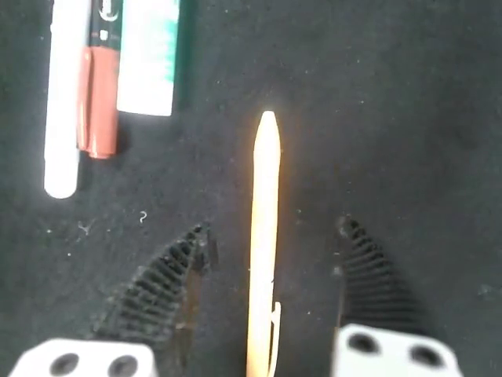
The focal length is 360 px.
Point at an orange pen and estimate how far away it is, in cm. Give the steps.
Position in the image: (264, 236)
Edges: (250, 243), (276, 244)
Apparent span = √((276 - 250)² + (244 - 243)²) = 26 px
Actual span ≈ 1.2 cm
Depth = focal length · actual span / apparent span = 360 · 1.2 / 26 = 16.6 cm
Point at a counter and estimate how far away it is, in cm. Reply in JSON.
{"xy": [408, 118], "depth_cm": 15.8}
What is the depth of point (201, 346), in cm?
16.8
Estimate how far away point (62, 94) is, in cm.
12.8
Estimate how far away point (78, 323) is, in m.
0.159
